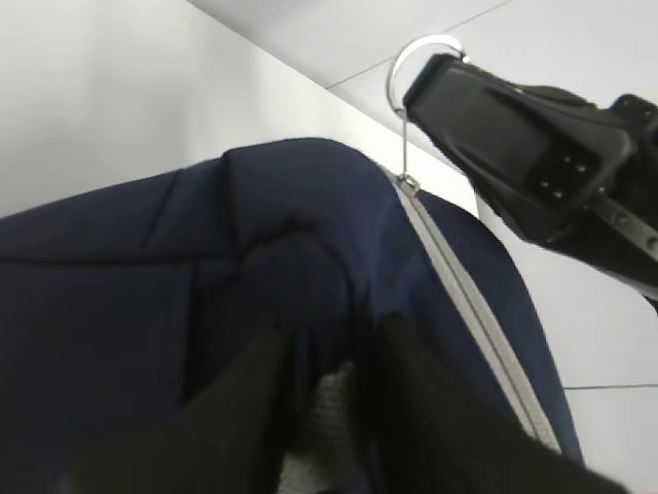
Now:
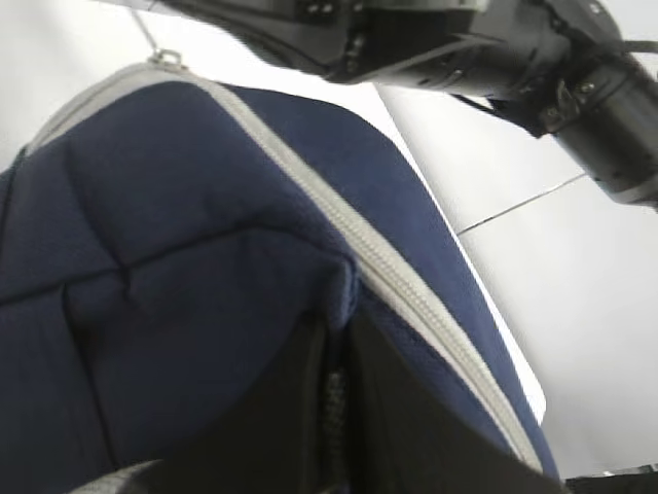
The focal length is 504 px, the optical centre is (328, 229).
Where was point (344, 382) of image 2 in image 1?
on the gripper
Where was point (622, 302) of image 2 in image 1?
out of view
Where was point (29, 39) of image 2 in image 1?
[231, 79]
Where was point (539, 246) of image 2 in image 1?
[595, 441]
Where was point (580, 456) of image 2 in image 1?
out of view
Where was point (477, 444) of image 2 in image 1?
on the gripper
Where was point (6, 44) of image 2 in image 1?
[214, 77]
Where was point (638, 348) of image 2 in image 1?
out of view
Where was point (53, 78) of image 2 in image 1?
[237, 119]
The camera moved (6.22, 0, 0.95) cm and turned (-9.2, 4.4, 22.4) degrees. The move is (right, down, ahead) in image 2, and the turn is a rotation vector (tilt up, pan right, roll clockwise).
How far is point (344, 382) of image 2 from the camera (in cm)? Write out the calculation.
Same point in image 1: it moves with the camera, so can't triangulate
Estimated depth ≈ 9.8 cm
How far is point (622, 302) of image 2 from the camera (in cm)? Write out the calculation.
Same point in image 1: out of view, so can't triangulate
Estimated depth ≈ 68.2 cm
